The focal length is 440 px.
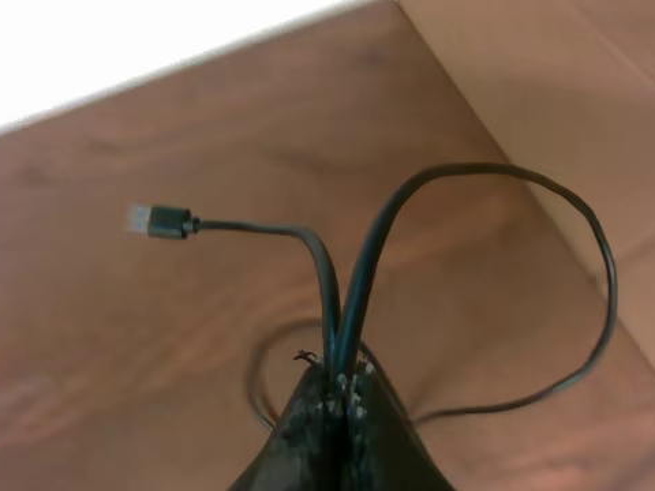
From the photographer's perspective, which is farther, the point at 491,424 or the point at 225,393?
the point at 225,393

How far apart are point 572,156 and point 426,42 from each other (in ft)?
0.79

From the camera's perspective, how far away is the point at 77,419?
36.7 centimetres

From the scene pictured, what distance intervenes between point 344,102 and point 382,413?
442 mm

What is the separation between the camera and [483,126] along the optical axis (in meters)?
0.44

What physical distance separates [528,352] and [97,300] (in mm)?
380

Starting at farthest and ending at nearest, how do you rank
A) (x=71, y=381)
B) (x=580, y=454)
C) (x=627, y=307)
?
1. (x=71, y=381)
2. (x=627, y=307)
3. (x=580, y=454)

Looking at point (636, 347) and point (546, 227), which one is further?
point (546, 227)

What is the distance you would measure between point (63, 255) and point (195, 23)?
0.28 meters

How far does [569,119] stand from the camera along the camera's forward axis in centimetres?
31.6

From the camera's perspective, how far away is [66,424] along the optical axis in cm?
36.6

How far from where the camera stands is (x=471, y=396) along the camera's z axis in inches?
13.63

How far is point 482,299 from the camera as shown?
37.5 cm

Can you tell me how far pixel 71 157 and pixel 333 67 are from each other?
0.30 metres

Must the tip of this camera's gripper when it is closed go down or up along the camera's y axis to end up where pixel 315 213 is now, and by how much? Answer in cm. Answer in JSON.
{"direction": "up", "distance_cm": 6.5}

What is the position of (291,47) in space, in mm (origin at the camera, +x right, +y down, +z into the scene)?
(-42, -232, 514)

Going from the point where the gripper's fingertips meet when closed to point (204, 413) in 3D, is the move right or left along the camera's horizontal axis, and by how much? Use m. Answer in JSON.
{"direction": "left", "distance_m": 0.101}

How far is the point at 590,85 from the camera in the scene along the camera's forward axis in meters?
0.28

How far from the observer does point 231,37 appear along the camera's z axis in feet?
1.70

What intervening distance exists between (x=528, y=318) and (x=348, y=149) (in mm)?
231

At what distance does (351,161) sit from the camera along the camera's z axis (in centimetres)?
44.3

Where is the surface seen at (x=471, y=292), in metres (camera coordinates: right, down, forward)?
(0.123, 0.040, 0.378)

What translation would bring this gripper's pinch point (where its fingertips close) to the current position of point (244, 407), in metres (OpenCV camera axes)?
(-0.067, 0.097, 0.264)

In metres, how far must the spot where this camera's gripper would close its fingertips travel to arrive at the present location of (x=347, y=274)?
0.30

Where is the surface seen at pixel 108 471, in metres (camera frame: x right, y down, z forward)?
(-0.173, 0.179, 0.349)

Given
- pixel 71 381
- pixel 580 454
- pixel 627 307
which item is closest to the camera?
pixel 580 454

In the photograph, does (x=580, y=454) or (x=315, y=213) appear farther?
(x=315, y=213)
